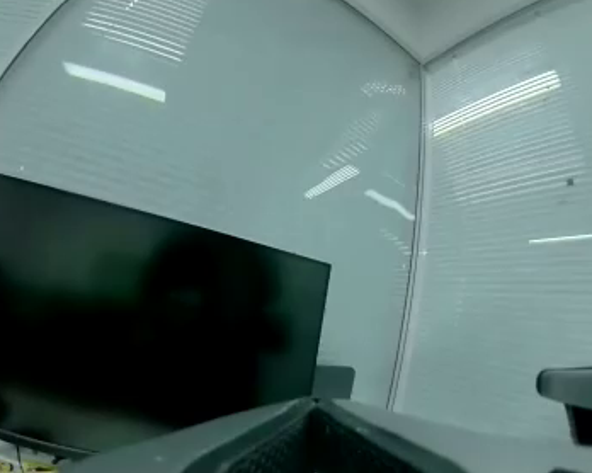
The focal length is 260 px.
please estimate depth for the spot at pixel column 483, row 94
Answer in inches.
Answer:
30.1 in
What depth does the camera see the spot at pixel column 206, row 72 at? Answer in inches.
Answer:
23.6 in
Work out how far the spot at pixel column 206, row 72 is from the spot at pixel column 106, row 135. Answer in inches.
Answer:
11.5 in
From the camera, how far is the spot at pixel column 79, row 286? Answer in inches.
Answer:
11.0 in
I'd like the distance from the camera to the spot at pixel column 427, row 164. Answer in inches.
Answer:
36.1 in
